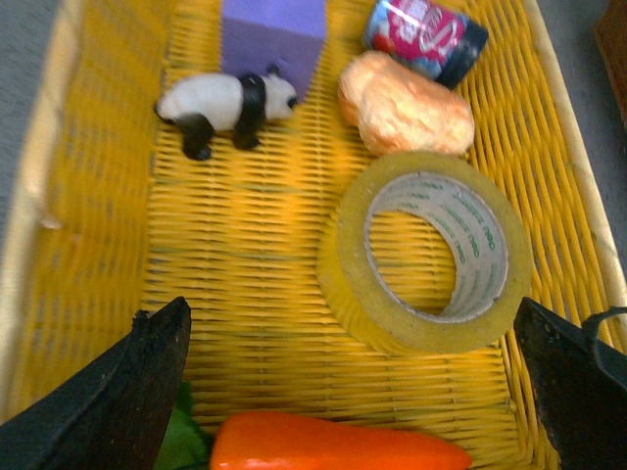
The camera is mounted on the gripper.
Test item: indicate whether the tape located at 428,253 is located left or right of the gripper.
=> Right
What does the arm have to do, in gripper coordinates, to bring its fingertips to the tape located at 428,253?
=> Right: 66 mm, down: 68 mm, forward: 139 mm
